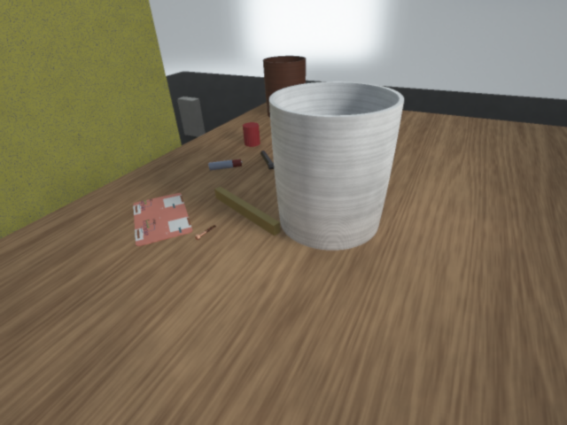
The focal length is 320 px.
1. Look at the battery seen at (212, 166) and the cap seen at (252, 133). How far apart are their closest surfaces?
0.063m.
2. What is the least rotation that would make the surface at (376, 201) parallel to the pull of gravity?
3 degrees.
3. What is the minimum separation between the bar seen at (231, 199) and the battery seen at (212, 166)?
0.068m.
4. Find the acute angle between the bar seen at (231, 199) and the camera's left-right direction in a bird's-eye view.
47 degrees.
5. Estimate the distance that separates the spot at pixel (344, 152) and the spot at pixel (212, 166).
0.241m.
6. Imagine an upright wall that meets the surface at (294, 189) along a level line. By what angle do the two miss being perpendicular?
88 degrees.
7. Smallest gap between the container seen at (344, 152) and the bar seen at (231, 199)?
0.003m.
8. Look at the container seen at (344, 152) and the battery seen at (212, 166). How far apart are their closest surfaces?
0.113m.
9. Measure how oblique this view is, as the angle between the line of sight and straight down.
56 degrees.
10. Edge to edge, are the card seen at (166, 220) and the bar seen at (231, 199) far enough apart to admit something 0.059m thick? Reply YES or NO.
NO.
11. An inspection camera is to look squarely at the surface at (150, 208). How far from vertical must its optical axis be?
0 degrees.
